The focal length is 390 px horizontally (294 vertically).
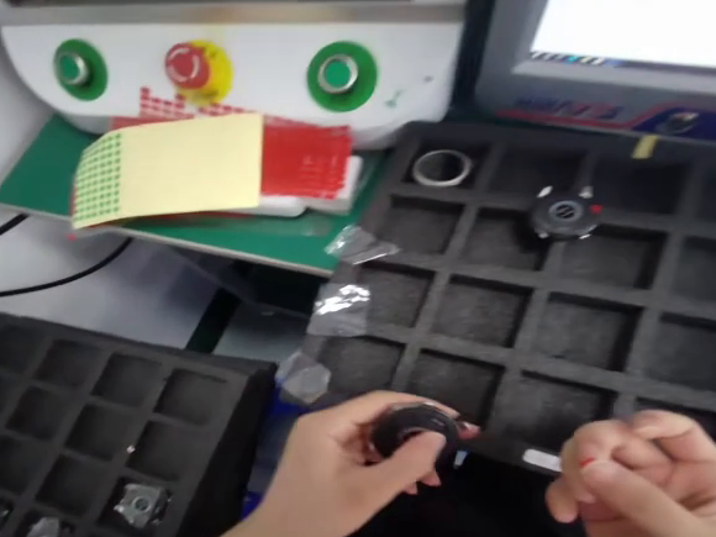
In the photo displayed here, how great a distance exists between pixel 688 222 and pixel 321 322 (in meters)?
0.256

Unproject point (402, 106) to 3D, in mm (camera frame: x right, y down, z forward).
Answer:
(34, -163, 357)

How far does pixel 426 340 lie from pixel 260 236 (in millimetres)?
216

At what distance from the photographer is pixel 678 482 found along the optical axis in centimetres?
15.4

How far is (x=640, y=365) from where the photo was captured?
0.239 metres

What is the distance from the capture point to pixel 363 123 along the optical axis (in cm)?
36.2

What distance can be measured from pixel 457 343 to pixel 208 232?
0.888ft

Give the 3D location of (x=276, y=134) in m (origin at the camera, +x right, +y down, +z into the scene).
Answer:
(-0.070, -0.144, 0.371)

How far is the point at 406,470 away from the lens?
0.520 feet

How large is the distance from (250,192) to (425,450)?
29.7cm

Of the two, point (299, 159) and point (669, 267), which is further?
point (299, 159)

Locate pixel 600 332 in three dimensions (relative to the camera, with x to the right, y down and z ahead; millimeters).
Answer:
(165, 59, 267)

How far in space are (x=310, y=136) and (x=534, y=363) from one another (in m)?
0.295

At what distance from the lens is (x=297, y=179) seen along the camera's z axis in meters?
0.352

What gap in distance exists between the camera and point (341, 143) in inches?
14.22

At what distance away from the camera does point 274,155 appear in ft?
1.197

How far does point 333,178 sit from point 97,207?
22.9cm

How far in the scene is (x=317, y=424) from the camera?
0.182 metres

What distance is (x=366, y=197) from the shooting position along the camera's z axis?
1.115ft
